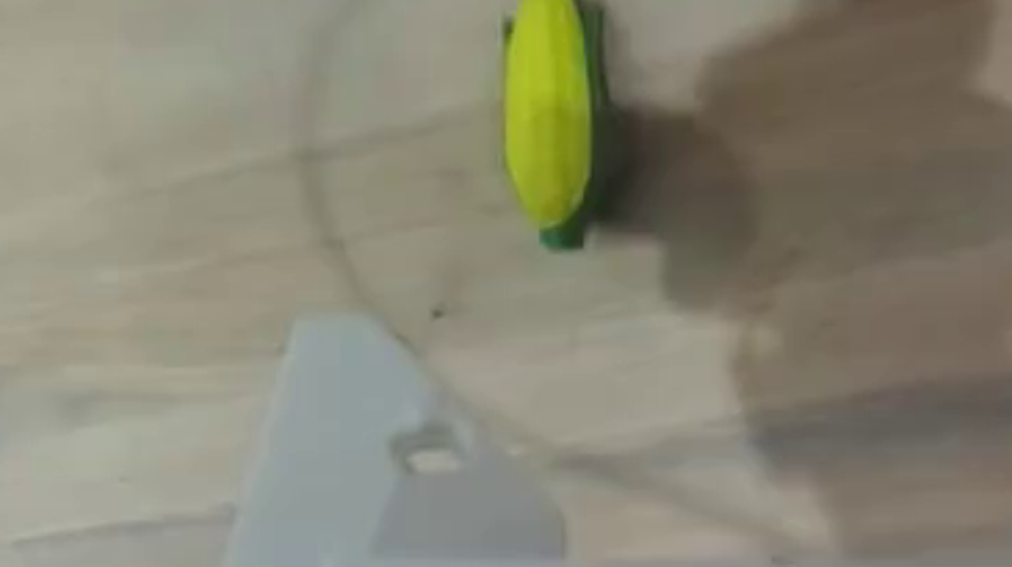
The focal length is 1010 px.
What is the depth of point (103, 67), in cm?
40.3
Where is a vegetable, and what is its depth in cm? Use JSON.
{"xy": [548, 109], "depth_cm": 33.4}
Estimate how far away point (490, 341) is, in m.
0.392
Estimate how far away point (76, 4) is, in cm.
40.0
